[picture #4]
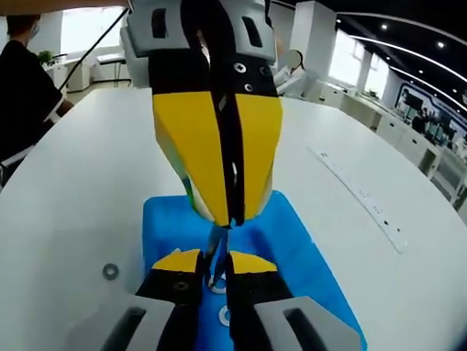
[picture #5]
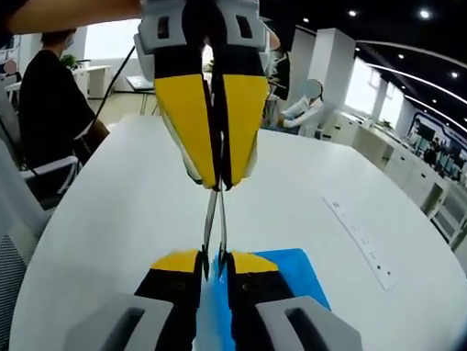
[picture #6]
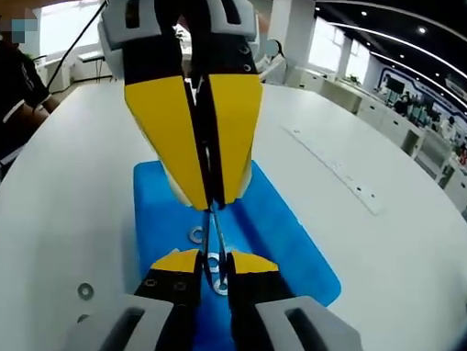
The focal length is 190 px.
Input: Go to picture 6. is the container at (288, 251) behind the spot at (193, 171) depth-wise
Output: Yes
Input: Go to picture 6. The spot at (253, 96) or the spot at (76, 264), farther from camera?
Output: Farther: the spot at (76, 264)
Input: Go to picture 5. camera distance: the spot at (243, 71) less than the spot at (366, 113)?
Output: Yes
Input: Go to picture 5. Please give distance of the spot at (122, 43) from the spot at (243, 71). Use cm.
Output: Somewhere around 485.1 cm.
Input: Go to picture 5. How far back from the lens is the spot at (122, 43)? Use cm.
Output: It's roughly 308.8 cm from the lens.
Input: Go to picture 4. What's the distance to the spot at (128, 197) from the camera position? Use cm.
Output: About 19.9 cm from the camera.
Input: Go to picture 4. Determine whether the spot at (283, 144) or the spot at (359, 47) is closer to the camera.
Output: The spot at (283, 144) sits closer.
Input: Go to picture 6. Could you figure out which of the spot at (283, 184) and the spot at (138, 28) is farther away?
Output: The spot at (283, 184), I'd say.
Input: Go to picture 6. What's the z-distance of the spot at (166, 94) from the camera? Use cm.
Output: Depth: 5.8 cm.
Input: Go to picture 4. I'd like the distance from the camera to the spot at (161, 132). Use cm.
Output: 6.3 cm.
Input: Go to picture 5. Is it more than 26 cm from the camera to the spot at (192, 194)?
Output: Yes
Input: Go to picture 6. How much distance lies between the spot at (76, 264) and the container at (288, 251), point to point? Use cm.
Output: ~19.1 cm
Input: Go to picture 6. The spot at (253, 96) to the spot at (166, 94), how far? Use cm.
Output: 3.1 cm
